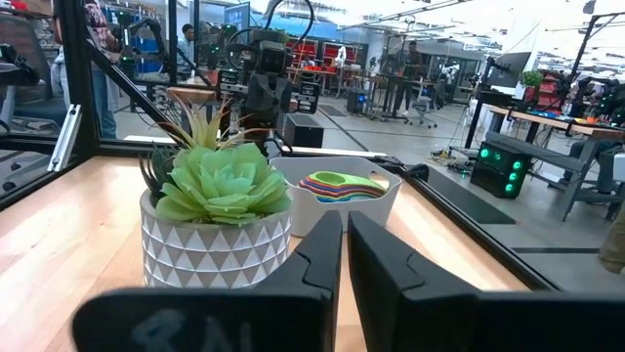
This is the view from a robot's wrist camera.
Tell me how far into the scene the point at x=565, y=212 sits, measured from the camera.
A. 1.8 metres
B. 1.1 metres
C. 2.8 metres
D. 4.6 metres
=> C
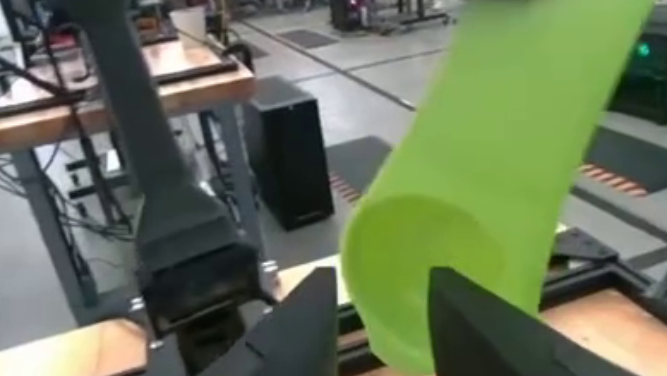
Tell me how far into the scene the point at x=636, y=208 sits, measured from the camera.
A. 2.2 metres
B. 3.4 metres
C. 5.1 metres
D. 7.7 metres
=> A
